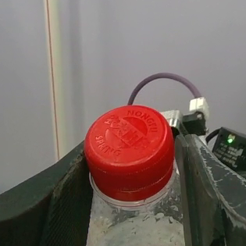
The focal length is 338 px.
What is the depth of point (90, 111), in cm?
82.0
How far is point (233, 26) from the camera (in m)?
0.699
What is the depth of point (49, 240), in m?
0.072
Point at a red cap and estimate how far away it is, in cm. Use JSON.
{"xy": [130, 141], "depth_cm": 11.7}
